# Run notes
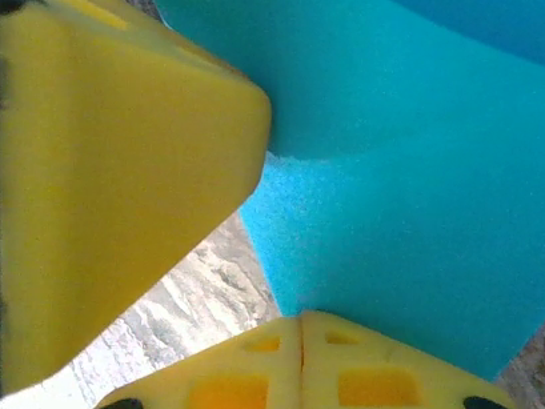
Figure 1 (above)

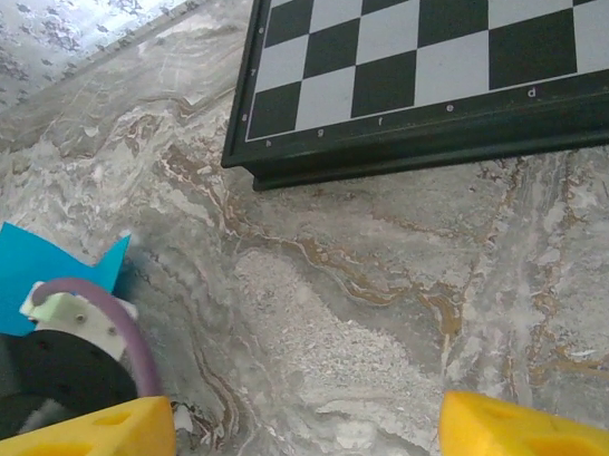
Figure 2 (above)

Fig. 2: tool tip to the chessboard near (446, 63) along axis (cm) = 20
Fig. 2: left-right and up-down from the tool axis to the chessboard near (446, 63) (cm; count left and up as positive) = (-8, +6)
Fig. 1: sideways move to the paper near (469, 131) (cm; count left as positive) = -2
